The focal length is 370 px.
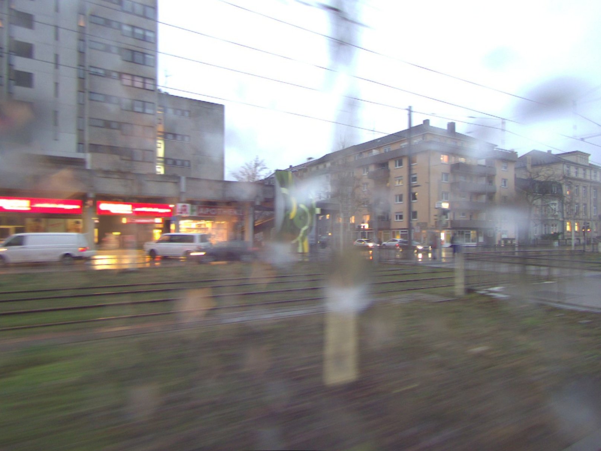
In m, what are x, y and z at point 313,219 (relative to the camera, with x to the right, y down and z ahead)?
(1.43, -0.61, 40.44)

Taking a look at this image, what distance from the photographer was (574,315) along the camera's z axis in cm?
635

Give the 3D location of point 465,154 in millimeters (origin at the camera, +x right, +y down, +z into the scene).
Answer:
(26498, -10875, 60263)

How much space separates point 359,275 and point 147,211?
25230 mm

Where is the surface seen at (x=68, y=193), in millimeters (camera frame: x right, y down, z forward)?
(-21724, -2895, 33940)

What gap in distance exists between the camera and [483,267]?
9.94 meters

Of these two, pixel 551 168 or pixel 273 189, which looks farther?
pixel 551 168

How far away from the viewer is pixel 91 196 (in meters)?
30.1

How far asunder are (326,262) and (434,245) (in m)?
10.7

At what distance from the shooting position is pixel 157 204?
108 ft

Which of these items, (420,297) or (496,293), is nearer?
(420,297)

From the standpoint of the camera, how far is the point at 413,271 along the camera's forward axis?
14.1 meters

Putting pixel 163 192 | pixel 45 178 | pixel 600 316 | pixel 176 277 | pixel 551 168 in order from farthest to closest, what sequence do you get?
pixel 551 168 > pixel 163 192 > pixel 45 178 > pixel 176 277 > pixel 600 316

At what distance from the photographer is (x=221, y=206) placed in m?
36.1

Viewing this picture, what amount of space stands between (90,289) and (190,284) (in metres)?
2.44

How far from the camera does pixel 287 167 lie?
127 feet

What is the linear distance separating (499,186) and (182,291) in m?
65.1

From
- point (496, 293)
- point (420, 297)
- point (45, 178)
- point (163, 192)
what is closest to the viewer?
point (420, 297)

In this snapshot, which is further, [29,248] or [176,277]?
[29,248]

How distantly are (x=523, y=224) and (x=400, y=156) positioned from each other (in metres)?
29.4

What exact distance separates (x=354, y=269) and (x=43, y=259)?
62.9 feet

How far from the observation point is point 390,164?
6150 centimetres

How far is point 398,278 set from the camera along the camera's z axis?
11.8 metres
